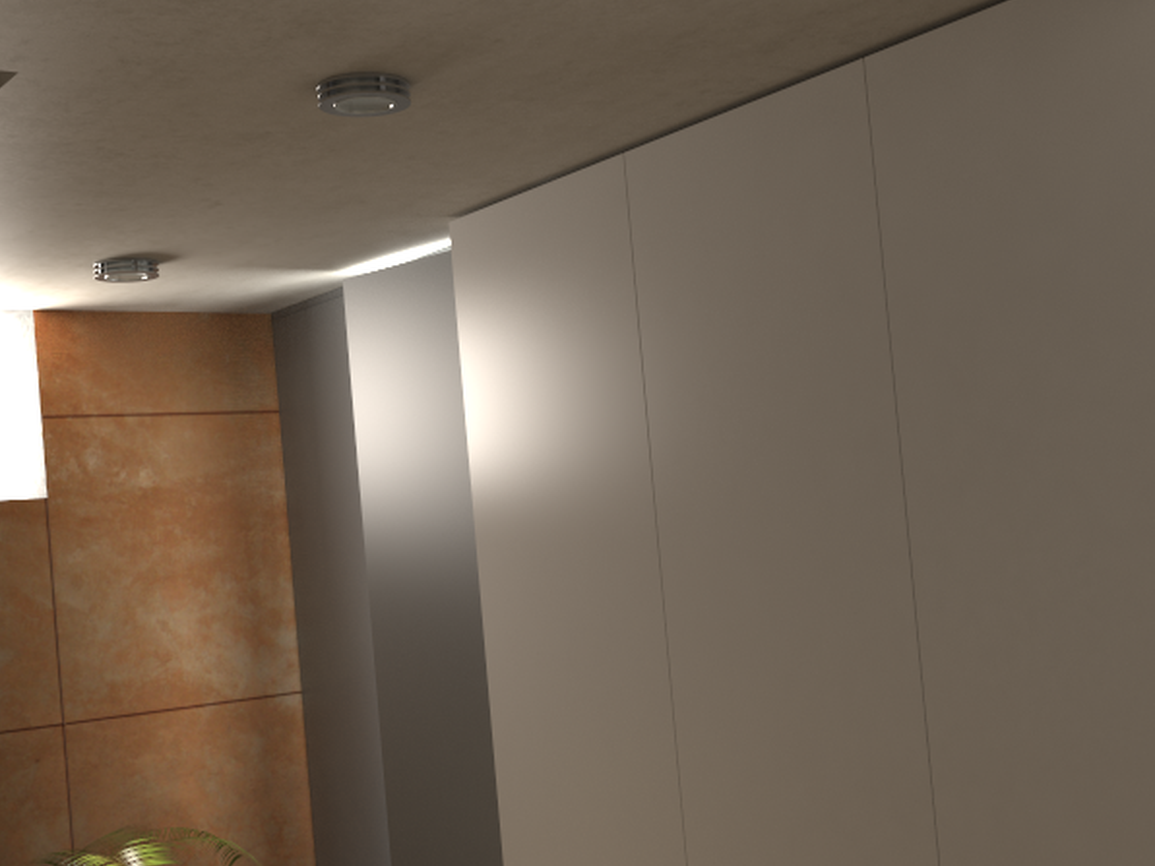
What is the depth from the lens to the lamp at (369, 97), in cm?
328.5
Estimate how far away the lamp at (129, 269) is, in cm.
483.5
